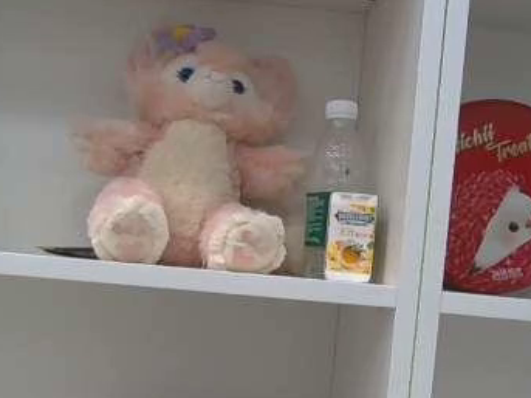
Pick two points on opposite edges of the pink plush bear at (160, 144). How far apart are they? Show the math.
True size ≈ 22.6 cm
Opposite edges: (78, 137), (300, 156)
Size in the image = √((300 − 78)² + (156 − 137)²) = 223 px
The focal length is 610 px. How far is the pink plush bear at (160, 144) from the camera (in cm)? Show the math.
Distance = focal length × true size ÷ size in the image = 610 × 22.6 ÷ 223 = 61.8 cm
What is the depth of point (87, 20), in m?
0.710
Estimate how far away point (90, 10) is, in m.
0.709
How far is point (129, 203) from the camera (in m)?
0.510
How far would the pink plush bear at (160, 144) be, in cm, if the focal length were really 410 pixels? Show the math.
Distance = focal length × true size ÷ size in the image = 410 × 22.6 ÷ 223 = 41.6 cm
